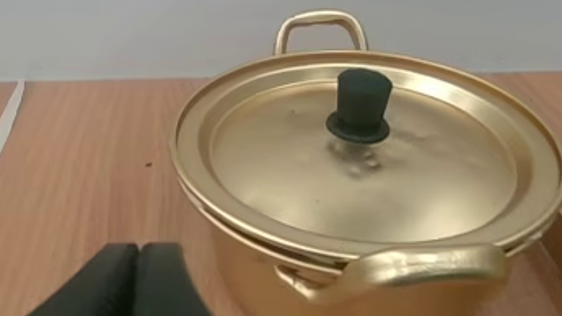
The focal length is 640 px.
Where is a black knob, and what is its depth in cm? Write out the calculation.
Location: (364, 101)
Opposite edges: (356, 142), (363, 69)
Apparent size = √((363 − 356)² + (142 − 69)²) = 73 px
Physical size ≈ 3.2 cm
Depth = focal length × physical size / apparent size = 640 × 3.2 / 73 = 28.1 cm
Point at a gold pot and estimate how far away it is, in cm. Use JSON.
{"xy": [367, 292], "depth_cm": 20.7}
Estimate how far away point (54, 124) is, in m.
0.447
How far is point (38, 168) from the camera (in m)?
0.401
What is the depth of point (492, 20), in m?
0.478
